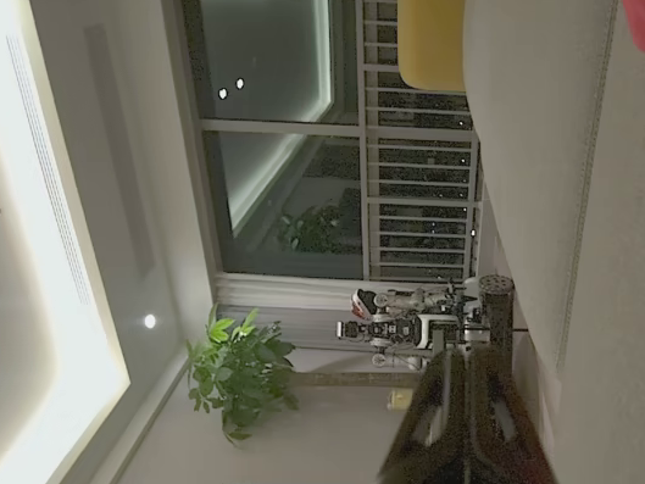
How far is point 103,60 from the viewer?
390.0cm

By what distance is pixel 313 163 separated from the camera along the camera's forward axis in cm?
449.9

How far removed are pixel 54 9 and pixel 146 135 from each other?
3.026ft

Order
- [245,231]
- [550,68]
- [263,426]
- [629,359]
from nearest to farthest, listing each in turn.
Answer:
[629,359], [550,68], [263,426], [245,231]

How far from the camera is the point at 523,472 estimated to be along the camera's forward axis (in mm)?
69

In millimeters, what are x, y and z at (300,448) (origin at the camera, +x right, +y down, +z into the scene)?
(-138, 1249, 3645)

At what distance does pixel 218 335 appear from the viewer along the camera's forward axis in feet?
13.073

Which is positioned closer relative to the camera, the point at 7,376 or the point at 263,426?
the point at 7,376

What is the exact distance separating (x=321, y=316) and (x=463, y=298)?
61.12 inches

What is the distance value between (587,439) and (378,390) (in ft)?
12.166

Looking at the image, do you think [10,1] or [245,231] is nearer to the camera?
[10,1]

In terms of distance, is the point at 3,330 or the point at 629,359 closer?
the point at 629,359

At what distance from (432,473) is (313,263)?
4.774m

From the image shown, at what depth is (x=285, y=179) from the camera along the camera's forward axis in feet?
15.093

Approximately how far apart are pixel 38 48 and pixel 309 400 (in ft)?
7.929

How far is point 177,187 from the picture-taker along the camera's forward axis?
4325 millimetres

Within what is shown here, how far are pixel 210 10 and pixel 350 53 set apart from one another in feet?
2.956

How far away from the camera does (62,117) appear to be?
3544 mm

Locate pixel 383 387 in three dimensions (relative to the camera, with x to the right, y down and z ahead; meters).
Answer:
(0.392, 0.958, 3.917)

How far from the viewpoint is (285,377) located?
399.6 cm

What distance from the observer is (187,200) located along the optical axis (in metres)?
4.346

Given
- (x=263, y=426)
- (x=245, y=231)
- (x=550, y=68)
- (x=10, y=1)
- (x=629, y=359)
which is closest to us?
(x=629, y=359)

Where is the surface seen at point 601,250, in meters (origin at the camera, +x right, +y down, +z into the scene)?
(0.177, 0.004, 0.360)
